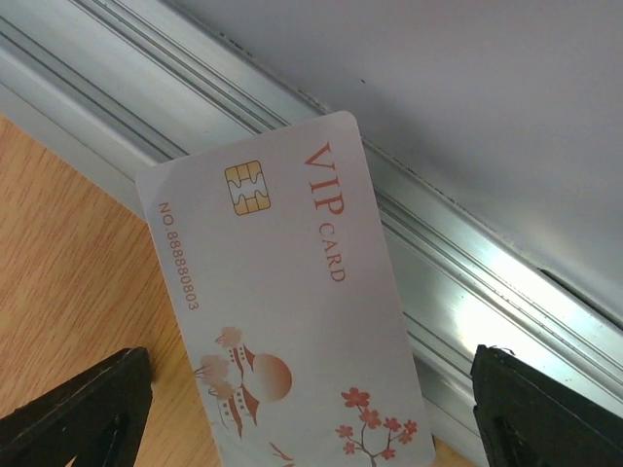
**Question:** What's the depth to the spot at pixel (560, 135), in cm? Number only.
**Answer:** 12.2

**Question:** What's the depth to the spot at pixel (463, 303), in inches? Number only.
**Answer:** 5.2

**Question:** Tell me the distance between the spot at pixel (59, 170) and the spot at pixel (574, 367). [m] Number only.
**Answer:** 0.171

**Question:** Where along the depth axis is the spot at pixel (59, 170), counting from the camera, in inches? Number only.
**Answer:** 3.7

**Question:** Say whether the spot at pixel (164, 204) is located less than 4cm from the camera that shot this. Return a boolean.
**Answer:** false

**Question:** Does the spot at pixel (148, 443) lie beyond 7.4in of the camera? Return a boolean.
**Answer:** false

